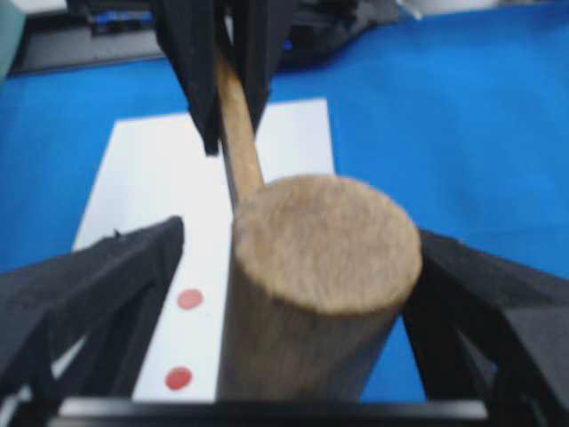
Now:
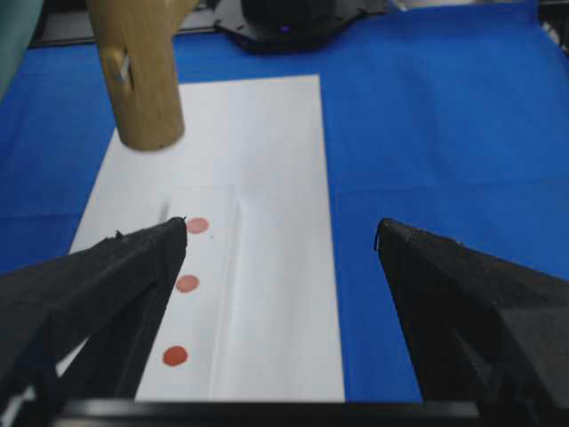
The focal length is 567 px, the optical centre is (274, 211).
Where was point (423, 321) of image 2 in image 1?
on the gripper
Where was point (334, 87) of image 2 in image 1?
[343, 111]
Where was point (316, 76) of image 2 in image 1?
[324, 101]
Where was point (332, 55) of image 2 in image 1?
[339, 73]
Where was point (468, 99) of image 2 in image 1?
[497, 119]
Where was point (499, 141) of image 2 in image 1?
[536, 171]
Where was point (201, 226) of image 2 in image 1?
[198, 295]
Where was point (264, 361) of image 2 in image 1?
out of view
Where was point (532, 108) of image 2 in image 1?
out of view
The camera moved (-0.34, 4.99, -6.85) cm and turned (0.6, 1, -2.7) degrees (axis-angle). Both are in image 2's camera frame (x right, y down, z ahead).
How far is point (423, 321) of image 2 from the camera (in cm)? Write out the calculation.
In image 1: it moves with the camera, so can't triangulate
Estimated depth: about 13.5 cm
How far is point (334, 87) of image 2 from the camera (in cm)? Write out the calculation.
In image 1: (343, 111)
Lens distortion: small
With the camera's turn undone = (343, 111) rotated by (-0.6, -1, 2.7) degrees = (337, 120)
Parallax in y = 120 - 87 = 33 px
Pixels from centre = 120 - 211 = -91 px
Depth = (focal length * move down - pixels from centre * move ahead) / parallax = (567 * 4.99 - (-91) * (-6.85)) / 33 = (2829.33 - 623.35) / 33 = 2205.98 / 33 = 66.8 cm
